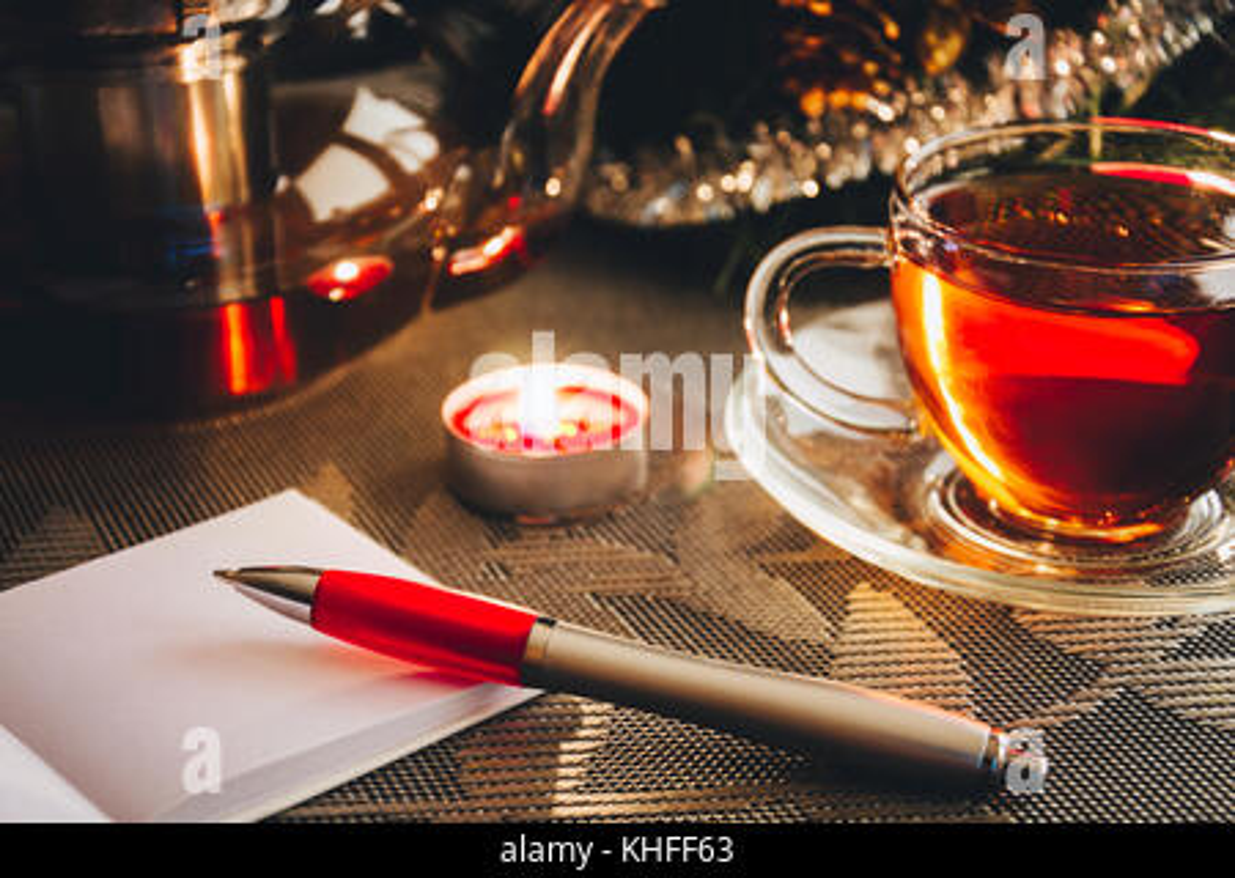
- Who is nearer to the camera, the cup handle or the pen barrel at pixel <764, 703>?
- The pen barrel.
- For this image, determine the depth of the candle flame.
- 41.7 cm.
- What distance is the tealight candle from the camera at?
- 41.0 cm.
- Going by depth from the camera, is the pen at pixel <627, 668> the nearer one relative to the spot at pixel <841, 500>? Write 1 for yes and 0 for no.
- 1
